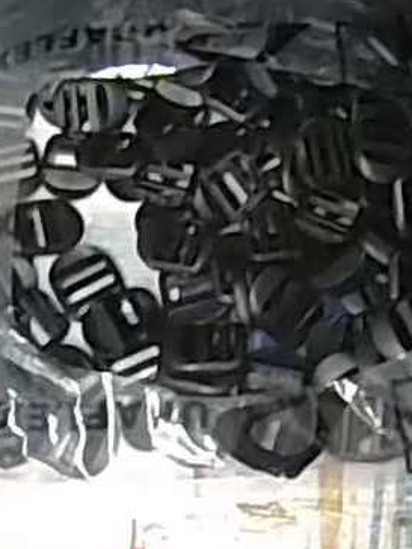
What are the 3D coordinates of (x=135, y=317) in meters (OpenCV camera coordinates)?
(-0.034, 0.020, 0.456)

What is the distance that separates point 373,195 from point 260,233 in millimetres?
59

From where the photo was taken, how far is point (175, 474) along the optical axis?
1.399 feet

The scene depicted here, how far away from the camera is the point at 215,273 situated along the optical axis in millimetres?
455

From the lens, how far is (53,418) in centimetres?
43.1

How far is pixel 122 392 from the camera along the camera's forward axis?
43.8 cm

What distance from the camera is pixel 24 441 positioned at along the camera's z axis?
43.0 centimetres

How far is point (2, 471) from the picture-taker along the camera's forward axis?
0.434 m

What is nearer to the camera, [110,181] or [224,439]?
[224,439]

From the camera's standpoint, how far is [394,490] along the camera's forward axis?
430 millimetres

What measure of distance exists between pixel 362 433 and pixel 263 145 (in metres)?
0.157

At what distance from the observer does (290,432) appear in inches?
16.99

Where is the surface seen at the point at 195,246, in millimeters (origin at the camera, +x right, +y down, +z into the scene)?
(-5, -14, 466)

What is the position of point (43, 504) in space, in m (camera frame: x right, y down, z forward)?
(-0.072, 0.101, 0.430)

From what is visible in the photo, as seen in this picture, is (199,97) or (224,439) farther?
(199,97)

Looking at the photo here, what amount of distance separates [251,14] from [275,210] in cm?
11.2

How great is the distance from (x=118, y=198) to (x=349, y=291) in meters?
0.129

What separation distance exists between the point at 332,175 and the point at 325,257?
45 millimetres

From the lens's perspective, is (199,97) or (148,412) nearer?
(148,412)

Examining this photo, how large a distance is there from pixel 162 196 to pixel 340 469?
6.34 inches

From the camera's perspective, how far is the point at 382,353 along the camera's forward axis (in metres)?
0.428
